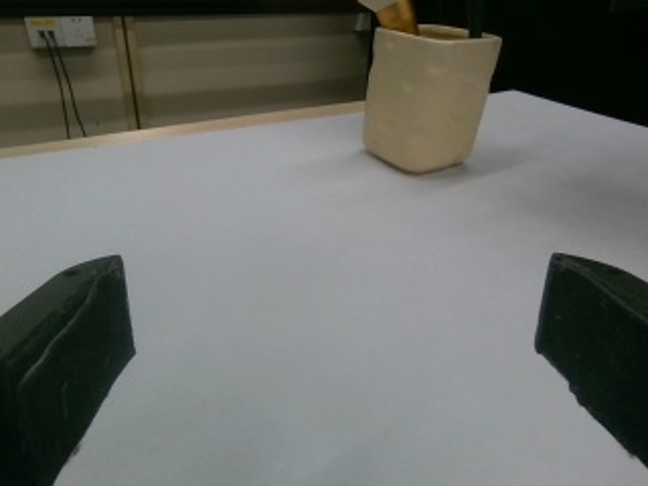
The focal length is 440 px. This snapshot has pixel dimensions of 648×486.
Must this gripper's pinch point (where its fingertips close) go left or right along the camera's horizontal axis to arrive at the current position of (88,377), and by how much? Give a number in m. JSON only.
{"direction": "left", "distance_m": 0.042}

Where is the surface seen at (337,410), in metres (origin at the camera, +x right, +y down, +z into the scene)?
(0.005, 0.069, 0.181)

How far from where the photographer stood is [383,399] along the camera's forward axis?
0.617ft

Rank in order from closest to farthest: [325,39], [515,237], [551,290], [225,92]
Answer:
[551,290] < [515,237] < [225,92] < [325,39]

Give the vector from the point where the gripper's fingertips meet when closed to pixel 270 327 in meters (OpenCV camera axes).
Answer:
(-0.028, 0.034, 0.103)

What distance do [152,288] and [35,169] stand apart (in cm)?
19.9

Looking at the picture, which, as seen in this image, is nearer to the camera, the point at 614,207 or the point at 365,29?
the point at 614,207

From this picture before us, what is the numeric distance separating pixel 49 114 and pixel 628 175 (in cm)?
142.3

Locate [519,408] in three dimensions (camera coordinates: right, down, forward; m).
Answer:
(0.082, 0.070, 0.192)

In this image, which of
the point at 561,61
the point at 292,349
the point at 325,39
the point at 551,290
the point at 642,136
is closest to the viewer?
the point at 551,290

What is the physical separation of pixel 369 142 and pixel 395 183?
0.06m

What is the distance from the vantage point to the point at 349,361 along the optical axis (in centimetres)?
20.4

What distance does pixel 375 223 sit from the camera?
1.022 feet

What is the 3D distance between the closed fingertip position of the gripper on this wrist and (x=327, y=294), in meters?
0.13

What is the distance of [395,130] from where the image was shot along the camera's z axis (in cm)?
37.5

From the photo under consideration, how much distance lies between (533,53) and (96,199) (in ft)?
3.52

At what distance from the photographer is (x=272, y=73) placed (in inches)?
65.15

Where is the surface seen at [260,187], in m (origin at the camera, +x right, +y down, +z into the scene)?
(-0.051, -0.044, 0.346)

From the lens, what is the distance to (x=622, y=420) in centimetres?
7.6

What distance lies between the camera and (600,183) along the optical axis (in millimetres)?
405

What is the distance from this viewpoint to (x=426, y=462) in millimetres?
166

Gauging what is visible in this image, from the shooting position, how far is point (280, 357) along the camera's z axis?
0.20 meters

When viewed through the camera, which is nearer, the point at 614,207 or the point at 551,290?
the point at 551,290

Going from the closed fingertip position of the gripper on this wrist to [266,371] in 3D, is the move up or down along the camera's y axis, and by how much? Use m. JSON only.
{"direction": "down", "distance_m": 0.049}

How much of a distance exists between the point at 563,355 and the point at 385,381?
116 millimetres

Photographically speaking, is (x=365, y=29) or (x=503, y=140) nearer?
(x=503, y=140)

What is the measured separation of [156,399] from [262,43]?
1609mm
